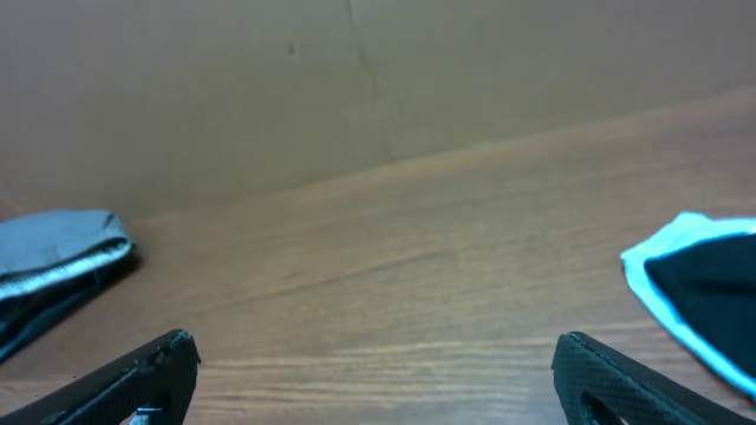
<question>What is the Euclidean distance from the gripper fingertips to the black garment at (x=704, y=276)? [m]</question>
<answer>The gap between the jaw tips and the black garment at (x=704, y=276) is about 0.294 m.</answer>
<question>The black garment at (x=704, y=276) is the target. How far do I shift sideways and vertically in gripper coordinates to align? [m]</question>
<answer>To center the black garment at (x=704, y=276) on the tool axis, the gripper moves 0.234 m right and 0.084 m down.</answer>
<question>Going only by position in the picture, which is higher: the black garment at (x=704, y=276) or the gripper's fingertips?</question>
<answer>The black garment at (x=704, y=276) is higher in the picture.</answer>
